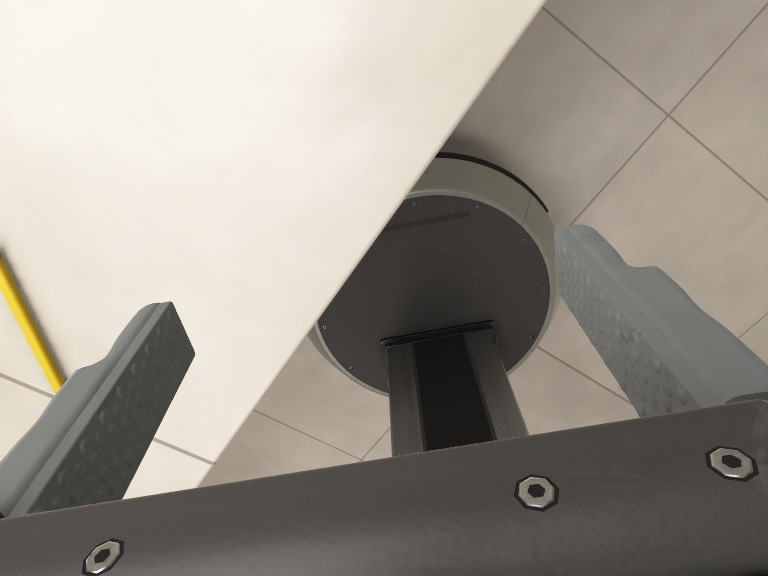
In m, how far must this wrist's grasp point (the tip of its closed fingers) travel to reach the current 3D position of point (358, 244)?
0.23

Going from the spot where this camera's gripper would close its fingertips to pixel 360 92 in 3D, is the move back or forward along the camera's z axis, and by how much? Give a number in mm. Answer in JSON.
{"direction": "forward", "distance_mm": 173}

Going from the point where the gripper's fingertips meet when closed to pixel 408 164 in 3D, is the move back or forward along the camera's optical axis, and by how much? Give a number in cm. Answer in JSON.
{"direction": "forward", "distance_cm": 19.5}

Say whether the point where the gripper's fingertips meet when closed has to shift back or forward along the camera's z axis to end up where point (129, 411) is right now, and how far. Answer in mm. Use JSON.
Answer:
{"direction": "back", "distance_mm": 32}

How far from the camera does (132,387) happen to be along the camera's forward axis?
0.404 ft

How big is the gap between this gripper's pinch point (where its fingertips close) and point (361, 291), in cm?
84.0

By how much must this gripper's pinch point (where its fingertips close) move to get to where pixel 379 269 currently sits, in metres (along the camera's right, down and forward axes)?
(-0.003, -0.037, 0.818)

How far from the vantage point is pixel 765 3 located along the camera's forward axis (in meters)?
1.00

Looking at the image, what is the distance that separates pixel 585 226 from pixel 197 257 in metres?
0.30

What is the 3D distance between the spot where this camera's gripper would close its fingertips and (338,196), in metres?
0.22

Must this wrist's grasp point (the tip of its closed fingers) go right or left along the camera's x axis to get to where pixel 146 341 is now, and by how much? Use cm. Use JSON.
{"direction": "left", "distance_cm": 5.6}

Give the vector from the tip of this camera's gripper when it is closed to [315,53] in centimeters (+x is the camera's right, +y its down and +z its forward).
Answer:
(-3.6, -14.4, 16.1)

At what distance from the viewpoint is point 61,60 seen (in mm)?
312

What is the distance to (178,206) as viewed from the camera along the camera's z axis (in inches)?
14.08

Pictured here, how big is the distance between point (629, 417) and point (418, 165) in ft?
4.66

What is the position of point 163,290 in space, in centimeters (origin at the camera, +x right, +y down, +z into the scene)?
(-16.5, 0.2, 38.8)

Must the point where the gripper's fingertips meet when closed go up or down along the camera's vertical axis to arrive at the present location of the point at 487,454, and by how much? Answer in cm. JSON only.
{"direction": "down", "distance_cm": 1.8}

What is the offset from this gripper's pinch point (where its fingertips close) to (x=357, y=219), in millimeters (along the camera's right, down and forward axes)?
(-13, -50, 213)

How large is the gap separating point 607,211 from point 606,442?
1253mm

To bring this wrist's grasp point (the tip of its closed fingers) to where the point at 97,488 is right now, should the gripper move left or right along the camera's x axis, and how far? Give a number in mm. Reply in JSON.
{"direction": "left", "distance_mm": 53}
